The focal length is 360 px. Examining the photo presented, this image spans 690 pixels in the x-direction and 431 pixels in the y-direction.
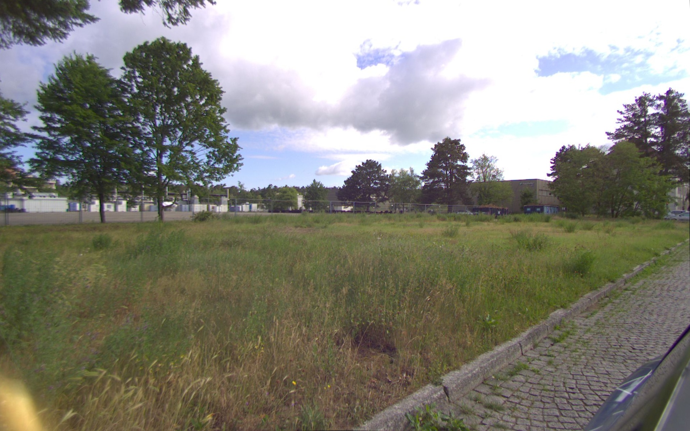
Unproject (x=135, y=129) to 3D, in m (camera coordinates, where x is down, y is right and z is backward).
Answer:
(-4.56, -11.86, -20.62)

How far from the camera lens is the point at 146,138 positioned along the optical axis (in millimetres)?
20871

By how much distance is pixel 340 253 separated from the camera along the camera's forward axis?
768 centimetres

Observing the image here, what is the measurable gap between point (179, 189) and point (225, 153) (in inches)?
160

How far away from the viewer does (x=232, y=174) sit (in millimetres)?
24895

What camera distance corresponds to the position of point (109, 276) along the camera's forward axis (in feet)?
15.9

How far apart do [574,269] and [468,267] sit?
2.60 meters

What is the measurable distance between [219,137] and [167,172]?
478 centimetres

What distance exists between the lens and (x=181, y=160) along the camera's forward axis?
2201 cm

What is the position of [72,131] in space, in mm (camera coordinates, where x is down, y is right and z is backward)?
(-4015, -13944, -18548)

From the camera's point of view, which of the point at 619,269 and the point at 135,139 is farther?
the point at 135,139

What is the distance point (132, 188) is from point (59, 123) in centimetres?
524

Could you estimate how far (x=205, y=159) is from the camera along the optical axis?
25.1 metres

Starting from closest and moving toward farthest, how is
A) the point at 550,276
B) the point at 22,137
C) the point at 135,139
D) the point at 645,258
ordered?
the point at 550,276 < the point at 645,258 < the point at 22,137 < the point at 135,139

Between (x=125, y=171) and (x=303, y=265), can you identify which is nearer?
(x=303, y=265)

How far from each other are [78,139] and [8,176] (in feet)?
15.1

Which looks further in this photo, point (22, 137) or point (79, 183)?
point (79, 183)

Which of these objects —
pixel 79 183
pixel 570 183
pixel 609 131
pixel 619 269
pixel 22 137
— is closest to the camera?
pixel 619 269

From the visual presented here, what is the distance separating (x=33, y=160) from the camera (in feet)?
64.8

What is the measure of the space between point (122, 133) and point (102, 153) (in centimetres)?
268

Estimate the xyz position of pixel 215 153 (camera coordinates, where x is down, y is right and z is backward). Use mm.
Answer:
(-4119, -9241, -26276)

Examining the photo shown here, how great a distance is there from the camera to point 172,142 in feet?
77.0

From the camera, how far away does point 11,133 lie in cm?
1782
